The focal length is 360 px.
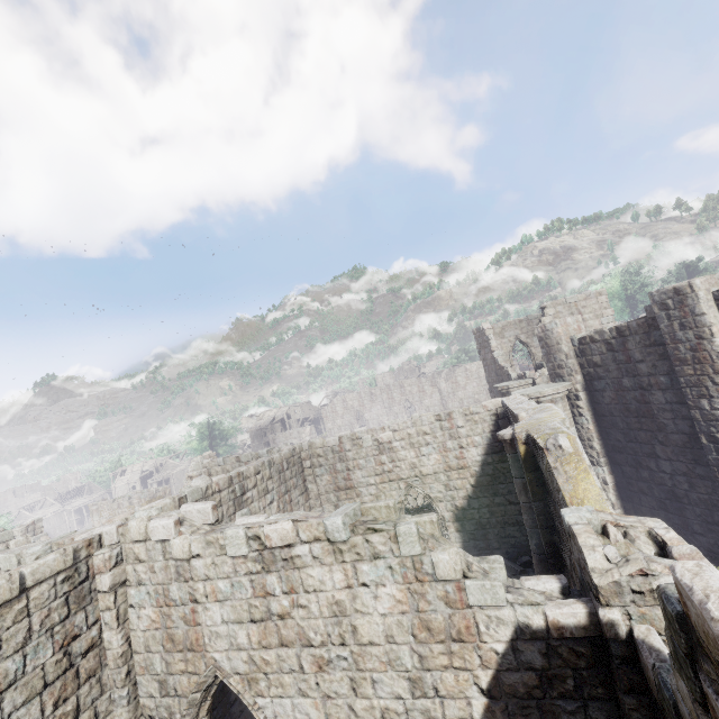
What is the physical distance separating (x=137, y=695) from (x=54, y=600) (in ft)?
8.58

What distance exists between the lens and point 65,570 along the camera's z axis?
6.71m

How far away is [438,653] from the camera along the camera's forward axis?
18.0 feet

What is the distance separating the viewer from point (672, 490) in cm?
1200

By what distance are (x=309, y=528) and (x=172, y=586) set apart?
3.22 meters

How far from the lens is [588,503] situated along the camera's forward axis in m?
6.72

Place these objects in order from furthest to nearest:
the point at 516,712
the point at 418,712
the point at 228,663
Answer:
the point at 228,663, the point at 418,712, the point at 516,712

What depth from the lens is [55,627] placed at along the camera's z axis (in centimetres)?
638

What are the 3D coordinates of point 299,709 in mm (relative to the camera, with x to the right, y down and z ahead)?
(-1032, 6008, 6172)

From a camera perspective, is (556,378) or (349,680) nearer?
(349,680)

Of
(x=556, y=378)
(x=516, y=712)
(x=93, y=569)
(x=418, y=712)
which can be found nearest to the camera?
(x=516, y=712)

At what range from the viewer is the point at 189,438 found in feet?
234

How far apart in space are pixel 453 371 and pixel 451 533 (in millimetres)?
48385

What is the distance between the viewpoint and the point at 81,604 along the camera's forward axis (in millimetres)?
6816

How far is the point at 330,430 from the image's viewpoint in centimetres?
5919

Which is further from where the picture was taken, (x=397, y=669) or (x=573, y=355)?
(x=573, y=355)

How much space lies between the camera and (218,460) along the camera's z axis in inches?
707

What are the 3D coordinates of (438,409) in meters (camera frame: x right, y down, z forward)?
(11.63, 7.34, 52.78)

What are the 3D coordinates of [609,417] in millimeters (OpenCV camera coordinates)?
(9495, 2198, 13656)

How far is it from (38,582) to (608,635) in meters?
8.92

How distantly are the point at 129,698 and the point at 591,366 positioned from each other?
1639cm

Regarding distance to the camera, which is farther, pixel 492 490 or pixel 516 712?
pixel 492 490

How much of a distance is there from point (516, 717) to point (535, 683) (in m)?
0.61
